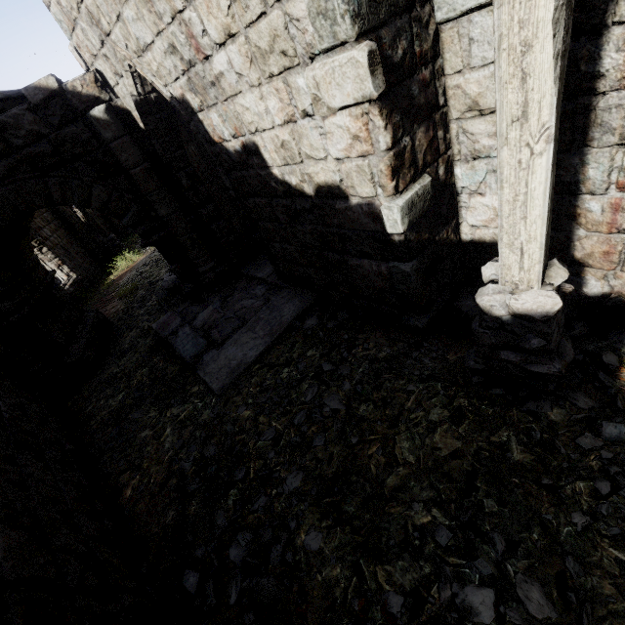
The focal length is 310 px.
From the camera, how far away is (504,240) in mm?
2312

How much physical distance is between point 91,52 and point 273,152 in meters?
4.22

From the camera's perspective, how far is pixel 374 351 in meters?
4.20

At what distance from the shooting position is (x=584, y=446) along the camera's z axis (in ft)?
8.23

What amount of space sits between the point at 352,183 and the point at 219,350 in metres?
3.65

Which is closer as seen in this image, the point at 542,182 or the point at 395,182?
the point at 542,182

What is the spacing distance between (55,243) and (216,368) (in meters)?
14.0

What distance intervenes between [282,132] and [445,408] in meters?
3.42

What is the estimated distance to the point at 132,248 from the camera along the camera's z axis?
18266mm

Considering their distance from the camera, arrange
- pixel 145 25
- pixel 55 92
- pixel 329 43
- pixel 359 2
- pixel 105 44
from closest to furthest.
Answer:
pixel 359 2 < pixel 329 43 < pixel 145 25 < pixel 105 44 < pixel 55 92

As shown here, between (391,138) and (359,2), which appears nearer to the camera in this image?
(359,2)

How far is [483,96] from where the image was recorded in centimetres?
294

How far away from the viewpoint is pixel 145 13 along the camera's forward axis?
3623mm

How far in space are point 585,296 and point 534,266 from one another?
1.83 metres

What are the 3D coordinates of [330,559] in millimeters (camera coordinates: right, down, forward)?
(149, 2040, 2586)

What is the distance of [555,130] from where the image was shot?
5.74ft

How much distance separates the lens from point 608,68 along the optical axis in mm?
2314

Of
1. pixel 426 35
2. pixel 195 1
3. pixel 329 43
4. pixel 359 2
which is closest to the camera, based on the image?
pixel 359 2

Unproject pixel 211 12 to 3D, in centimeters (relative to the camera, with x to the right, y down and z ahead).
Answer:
(-96, -286, 298)

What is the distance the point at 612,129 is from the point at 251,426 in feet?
15.2

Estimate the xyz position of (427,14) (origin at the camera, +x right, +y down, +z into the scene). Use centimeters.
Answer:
(98, -255, 267)

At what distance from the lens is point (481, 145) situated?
323 centimetres

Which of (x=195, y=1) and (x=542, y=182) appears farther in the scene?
(x=195, y=1)
